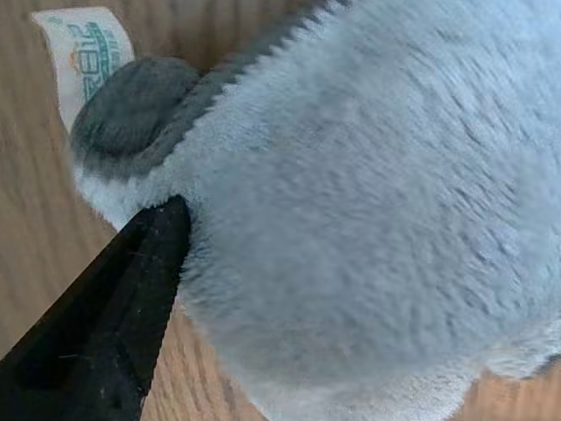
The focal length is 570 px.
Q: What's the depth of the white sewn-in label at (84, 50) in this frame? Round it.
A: 0.15 m
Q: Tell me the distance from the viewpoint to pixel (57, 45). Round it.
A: 0.15 m
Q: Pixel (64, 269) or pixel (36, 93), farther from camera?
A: pixel (64, 269)
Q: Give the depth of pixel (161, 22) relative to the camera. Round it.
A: 0.14 m
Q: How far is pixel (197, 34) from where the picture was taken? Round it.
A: 0.14 m
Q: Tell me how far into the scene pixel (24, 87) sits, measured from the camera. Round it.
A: 0.15 m
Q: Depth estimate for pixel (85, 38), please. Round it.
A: 0.14 m
